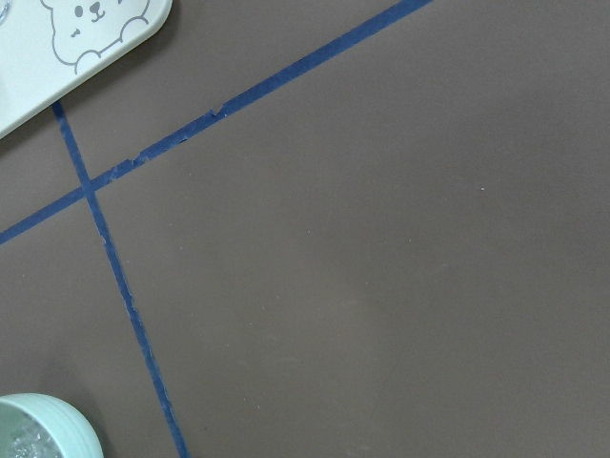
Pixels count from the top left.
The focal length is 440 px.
What is the distance between the camera and point column 391, row 70, in centimetres? Reply in plain English.
Answer: 28.6 cm.
Point column 86, row 381 is how far from the camera, in centimetres? Reply in plain English.
Answer: That's 37.7 cm.
In this picture, how far from the camera is point column 219, row 193, in centimetres? Reply in plain English.
Answer: Approximately 32.8 cm.
Estimate depth: point column 355, row 200. Use centimetres. Reply in plain English.
Answer: Roughly 29.7 cm.
What's the distance between point column 237, row 109 and point column 391, row 70, in centimetres? Reply in plain English.
Answer: Estimated: 11.2 cm.
Estimate the camera's range to point column 178, row 98. Use centimetres. Reply in plain English.
Answer: It's 33.5 cm away.
How far from the camera would you say point column 237, row 109 is, in centimetres? Reply in plain English.
Answer: 32.1 cm or so.
